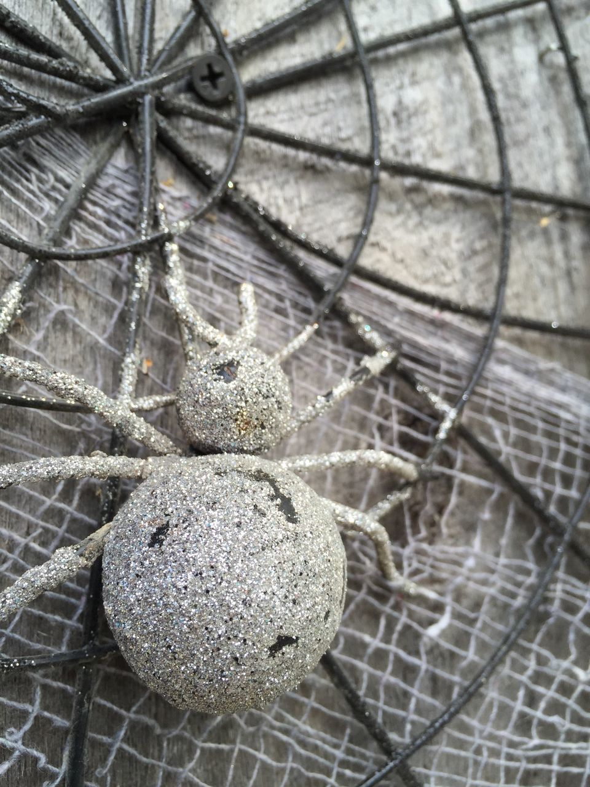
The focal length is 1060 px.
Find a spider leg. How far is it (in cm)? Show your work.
Pixel: (182, 297)
Endpoints: (159, 204), (193, 355)
Size in the image = sqrt((193 - 159)**2 + (355 - 204)**2) = 155 px
True size ~ 2.3 cm
Distance = focal length * true size / size in the image = 1060 * 2.3 / 155 = 15.7 cm
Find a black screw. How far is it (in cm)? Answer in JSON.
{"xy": [211, 79], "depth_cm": 17.6}
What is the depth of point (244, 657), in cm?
12.9
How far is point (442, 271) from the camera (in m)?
0.194
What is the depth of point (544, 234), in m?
0.204
